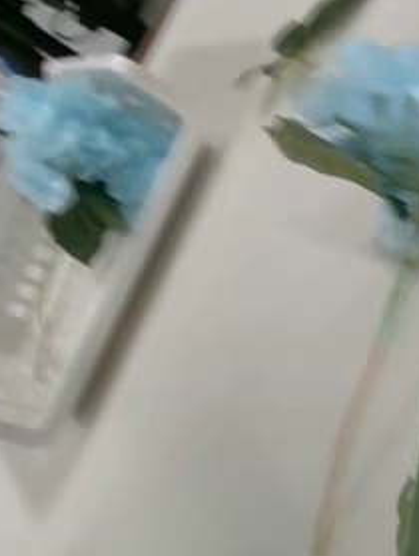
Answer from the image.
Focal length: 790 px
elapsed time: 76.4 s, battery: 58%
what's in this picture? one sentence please a blurry view of light blue flowers with green leaves, one lying in or on a whitish tray-like container and another with a long stem on a pale surface.
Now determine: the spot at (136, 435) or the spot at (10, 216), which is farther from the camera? The spot at (10, 216)
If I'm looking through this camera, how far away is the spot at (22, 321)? 96.9 centimetres
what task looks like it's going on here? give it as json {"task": "possibly picking up or arranging blue flowers and placing them in a whitish container"}
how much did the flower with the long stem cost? i can't tell its price from a photo.
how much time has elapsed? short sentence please 76.4 seconds have elapsed.
